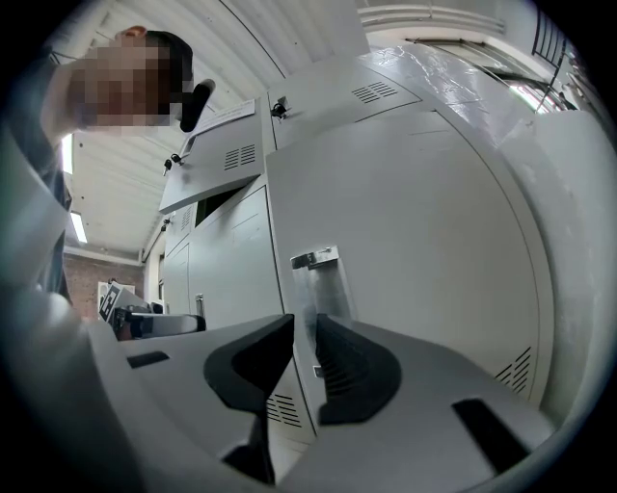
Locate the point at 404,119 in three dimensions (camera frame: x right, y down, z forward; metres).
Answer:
(0.134, -0.170, 0.143)

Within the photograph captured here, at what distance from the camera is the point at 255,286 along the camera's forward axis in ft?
0.640

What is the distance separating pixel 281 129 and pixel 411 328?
1.215 feet

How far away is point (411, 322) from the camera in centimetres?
10.0

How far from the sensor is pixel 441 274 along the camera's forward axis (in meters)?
0.098

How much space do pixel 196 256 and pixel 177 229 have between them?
230mm

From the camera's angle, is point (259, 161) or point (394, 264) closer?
point (394, 264)

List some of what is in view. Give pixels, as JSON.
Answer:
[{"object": "recessed handle", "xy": [323, 280]}]

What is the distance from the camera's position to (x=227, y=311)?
0.215 metres

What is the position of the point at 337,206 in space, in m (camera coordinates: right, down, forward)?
(0.033, -0.040, 0.157)

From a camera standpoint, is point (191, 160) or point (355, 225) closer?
point (355, 225)

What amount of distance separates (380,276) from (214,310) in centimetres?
28.2

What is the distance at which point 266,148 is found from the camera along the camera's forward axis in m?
0.256

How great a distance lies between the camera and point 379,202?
0.449ft

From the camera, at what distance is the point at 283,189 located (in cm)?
20.4

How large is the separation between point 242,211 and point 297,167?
123 millimetres

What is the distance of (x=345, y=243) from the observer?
0.143 meters

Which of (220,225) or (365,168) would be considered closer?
(365,168)
